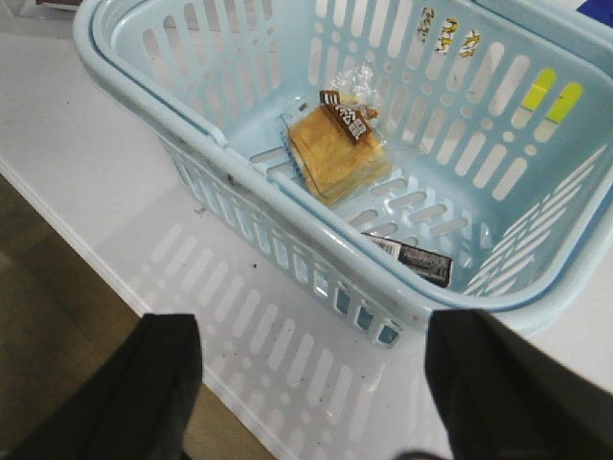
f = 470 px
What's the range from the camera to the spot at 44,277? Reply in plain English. The range from the camera to the spot at 44,277 is 1.243 m.
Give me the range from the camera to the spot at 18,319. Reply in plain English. Measured from the camera, the spot at 18,319 is 1.185 m away.
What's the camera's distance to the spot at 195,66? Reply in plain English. The spot at 195,66 sits 0.374 m from the camera.
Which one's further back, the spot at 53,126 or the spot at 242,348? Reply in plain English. In terms of distance to the camera, between the spot at 53,126 and the spot at 242,348 the larger belongs to the spot at 53,126.
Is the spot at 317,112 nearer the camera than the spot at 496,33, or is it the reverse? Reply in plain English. Between the spot at 317,112 and the spot at 496,33, the one more in the foreground is the spot at 496,33.
